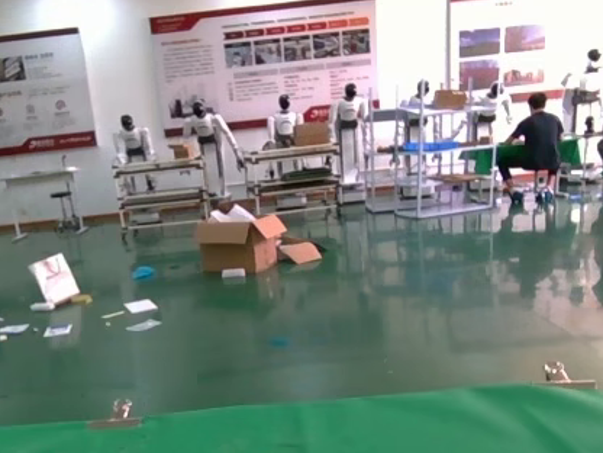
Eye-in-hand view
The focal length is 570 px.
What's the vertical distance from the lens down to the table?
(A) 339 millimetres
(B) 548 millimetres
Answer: (A) 339 millimetres
